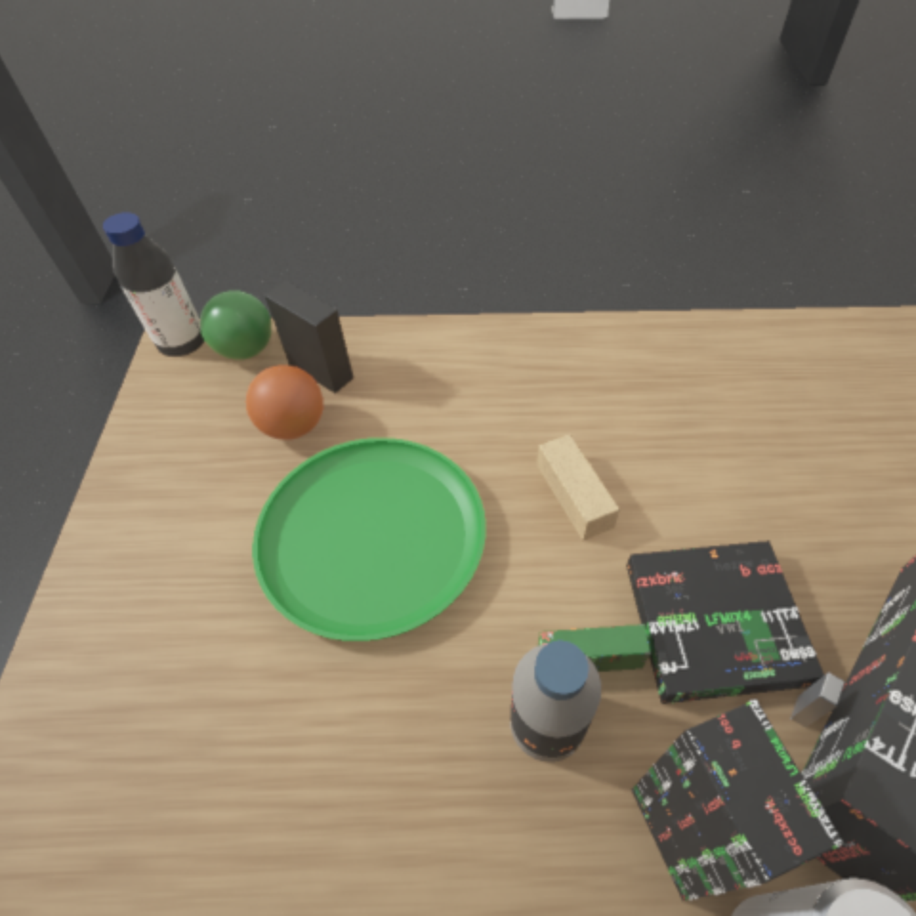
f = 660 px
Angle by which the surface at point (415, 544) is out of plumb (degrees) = 90
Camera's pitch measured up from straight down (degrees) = 36
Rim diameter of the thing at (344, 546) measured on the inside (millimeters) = 180
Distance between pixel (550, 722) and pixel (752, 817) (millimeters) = 121
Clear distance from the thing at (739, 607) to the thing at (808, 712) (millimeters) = 5
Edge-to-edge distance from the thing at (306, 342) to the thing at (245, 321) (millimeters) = 19
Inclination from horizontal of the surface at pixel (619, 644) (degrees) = 2
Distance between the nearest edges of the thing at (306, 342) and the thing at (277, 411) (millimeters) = 18
